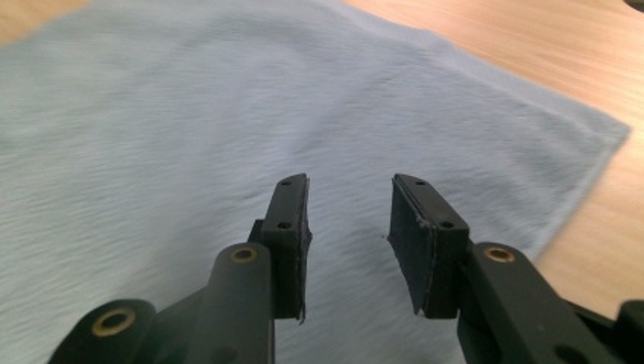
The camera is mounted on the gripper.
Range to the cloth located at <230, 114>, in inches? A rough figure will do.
7
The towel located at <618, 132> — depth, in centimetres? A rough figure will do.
15
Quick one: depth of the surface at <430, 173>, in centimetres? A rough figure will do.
15
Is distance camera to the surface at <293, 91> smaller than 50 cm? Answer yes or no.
Yes
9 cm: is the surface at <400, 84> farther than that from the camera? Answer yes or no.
Yes
